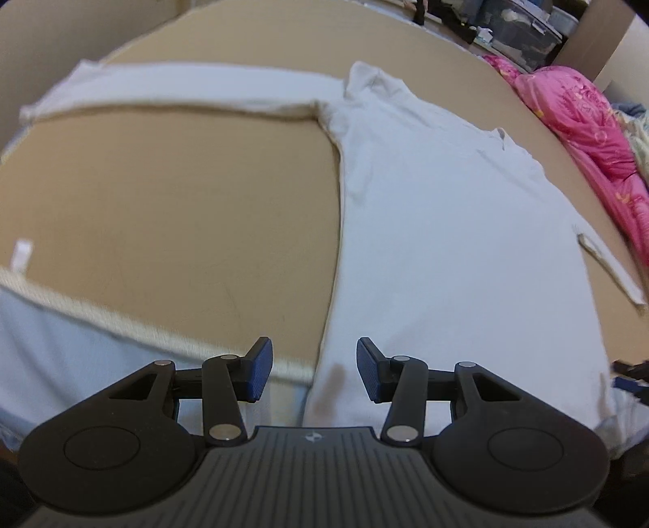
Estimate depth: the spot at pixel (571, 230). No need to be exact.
Estimated at 16 inches.
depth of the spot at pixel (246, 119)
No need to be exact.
11 inches from the camera.
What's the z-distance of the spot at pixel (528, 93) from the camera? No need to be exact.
35 inches from the camera.
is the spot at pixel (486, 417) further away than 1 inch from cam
Yes.
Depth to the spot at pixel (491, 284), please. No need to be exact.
About 10 inches from the camera.
